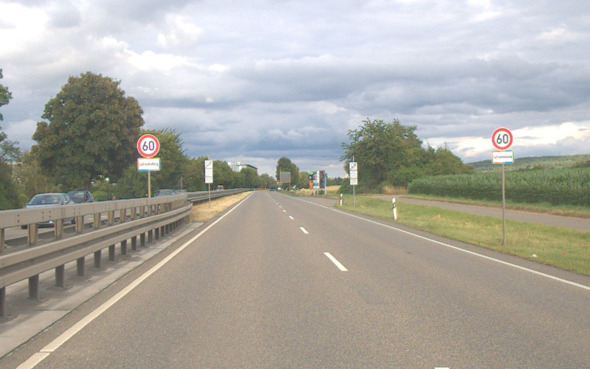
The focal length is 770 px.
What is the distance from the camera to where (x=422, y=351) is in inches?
284

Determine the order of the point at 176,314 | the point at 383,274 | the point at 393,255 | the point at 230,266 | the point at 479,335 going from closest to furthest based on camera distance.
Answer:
the point at 479,335
the point at 176,314
the point at 383,274
the point at 230,266
the point at 393,255

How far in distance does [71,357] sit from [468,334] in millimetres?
4081

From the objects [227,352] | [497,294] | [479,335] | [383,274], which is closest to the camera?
[227,352]

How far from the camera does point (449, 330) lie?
8.37 meters

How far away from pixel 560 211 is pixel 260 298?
28608 mm

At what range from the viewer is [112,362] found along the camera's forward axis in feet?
21.9

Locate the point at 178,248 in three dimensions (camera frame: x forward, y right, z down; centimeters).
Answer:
(1894, -286, 150)

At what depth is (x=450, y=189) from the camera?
61.0 m

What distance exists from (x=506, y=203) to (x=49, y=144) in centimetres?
5083

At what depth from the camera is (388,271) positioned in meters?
14.2

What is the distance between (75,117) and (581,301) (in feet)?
244

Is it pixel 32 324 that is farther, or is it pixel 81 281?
pixel 81 281

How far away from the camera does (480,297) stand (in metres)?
10.9

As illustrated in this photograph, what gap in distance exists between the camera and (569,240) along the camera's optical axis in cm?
2275

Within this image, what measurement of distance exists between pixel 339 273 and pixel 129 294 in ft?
13.8

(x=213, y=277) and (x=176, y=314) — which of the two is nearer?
(x=176, y=314)

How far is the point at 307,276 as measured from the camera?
44.0ft

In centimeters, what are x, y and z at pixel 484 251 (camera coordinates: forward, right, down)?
(1851, 454, 153)

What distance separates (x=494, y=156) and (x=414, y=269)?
7.51 metres

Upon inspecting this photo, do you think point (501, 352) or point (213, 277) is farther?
point (213, 277)

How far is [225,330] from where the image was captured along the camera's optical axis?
8.20 m

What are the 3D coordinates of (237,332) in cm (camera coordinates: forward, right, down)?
(807, -59, 148)
